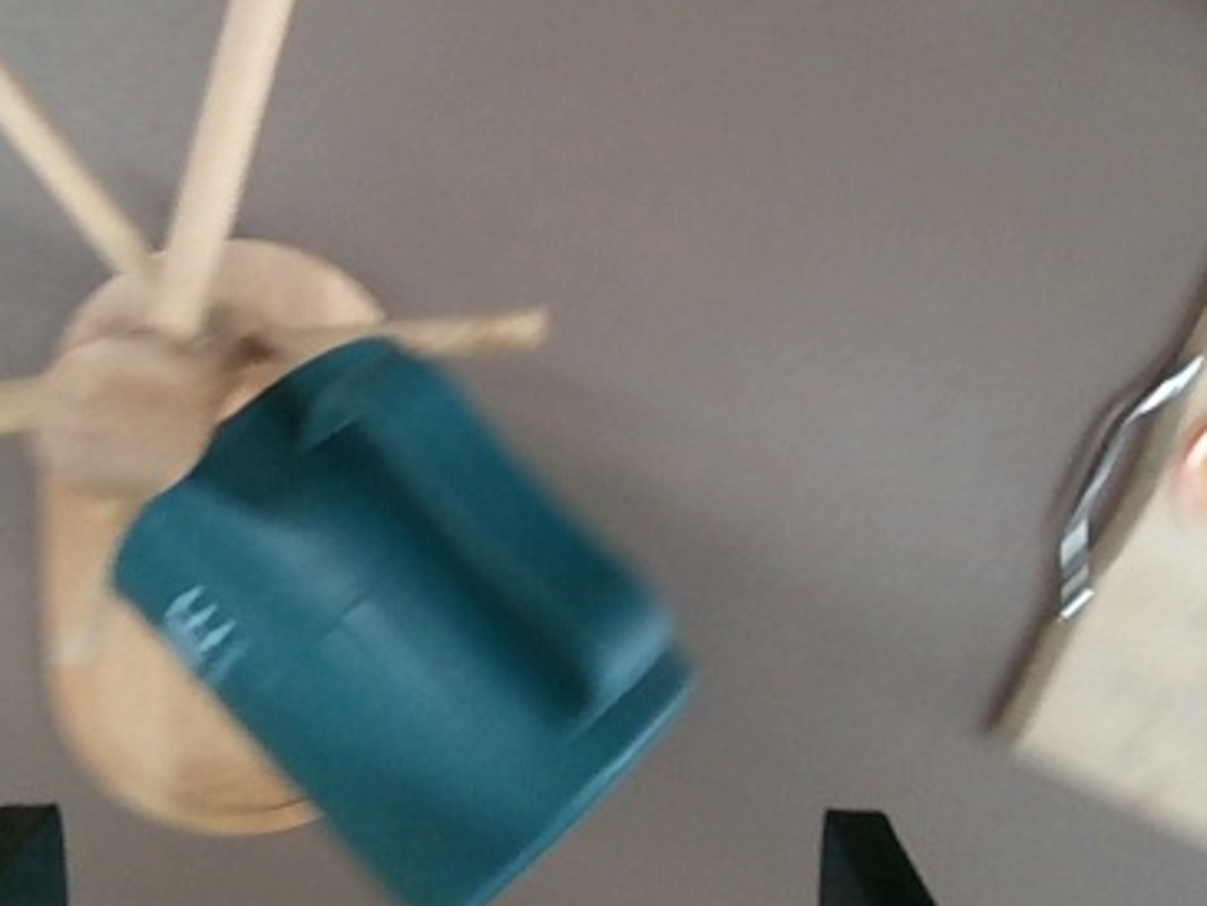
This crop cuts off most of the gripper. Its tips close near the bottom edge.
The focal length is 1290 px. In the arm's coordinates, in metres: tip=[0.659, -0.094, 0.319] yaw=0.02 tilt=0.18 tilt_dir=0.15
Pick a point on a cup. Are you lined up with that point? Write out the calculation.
Cup: pixel (401, 626)
Going straight down, the gripper lands at: (400, 727)
Error right in the image ≈ 0.001 m
Error up in the image ≈ 0.018 m
Image right, in the arm's axes = (cos(yaw), sin(yaw)) = (cos(0.02), sin(0.02)) = (1.000, 0.020)
Image up, in the arm's axes = (-sin(yaw), cos(yaw)) = (-0.020, 1.000)
Move = error right · image right + error up · image up = 0.001 · (1.000, 0.020) + 0.018 · (-0.020, 1.000) = (0.001, 0.018) m
New position = tip + move = (0.659, -0.094) + (0.001, 0.018) = (0.660, -0.076) m
Length of the move = √(0.001² + 0.018²) = 0.018 m
Lined up (within 0.02 m)? 0.018 < 0.02, so yes
